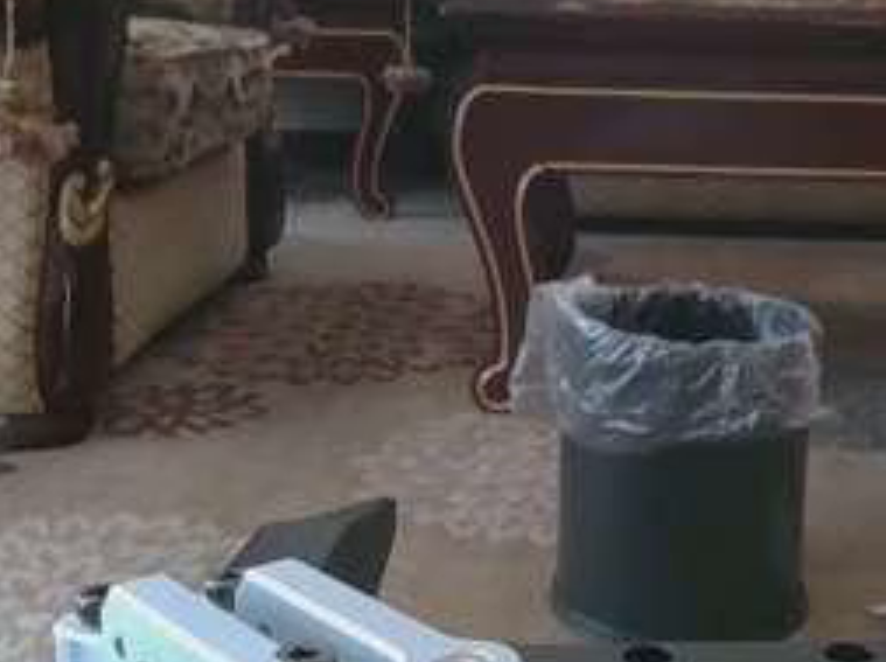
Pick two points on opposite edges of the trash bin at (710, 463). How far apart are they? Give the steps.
Physical size ≈ 20.0 cm
Endpoints: (562, 458), (803, 467)
Apparent size = √((803 − 562)² + (467 − 458)²) = 241 px
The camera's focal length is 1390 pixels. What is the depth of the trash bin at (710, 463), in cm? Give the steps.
Distance from the camera = focal length × physical size / apparent size = 1390 × 20.0 / 241 = 115.4 cm
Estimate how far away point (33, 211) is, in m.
1.491
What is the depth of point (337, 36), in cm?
290.6
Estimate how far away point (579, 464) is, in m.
1.148
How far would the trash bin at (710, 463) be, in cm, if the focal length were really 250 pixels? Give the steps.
Distance from the camera = focal length × physical size / apparent size = 250 × 20.0 / 241 = 20.7 cm
